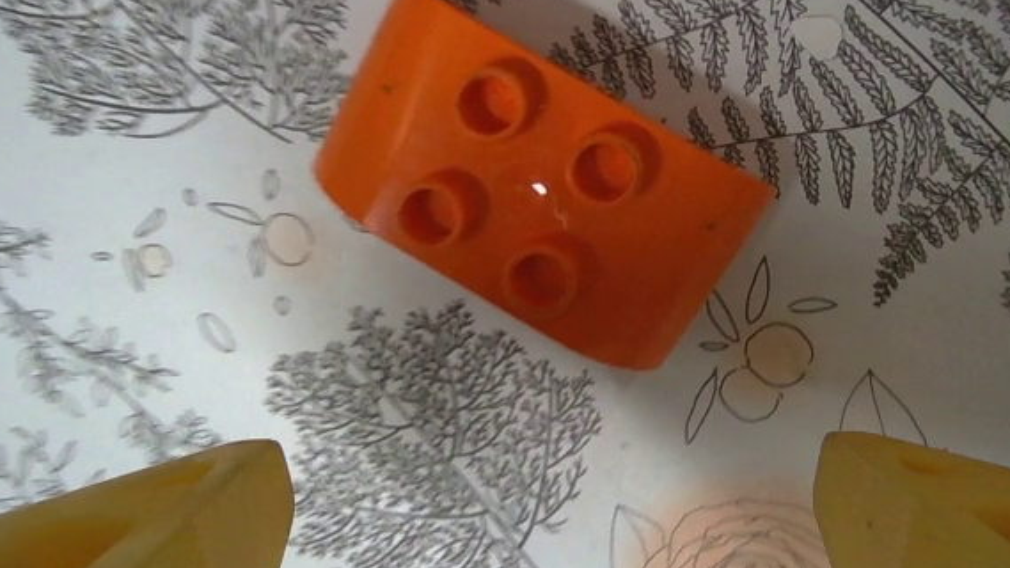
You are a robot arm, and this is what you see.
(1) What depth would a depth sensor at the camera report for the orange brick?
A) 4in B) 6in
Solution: A)
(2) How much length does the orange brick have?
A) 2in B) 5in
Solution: A)
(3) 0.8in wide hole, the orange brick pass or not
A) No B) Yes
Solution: A)
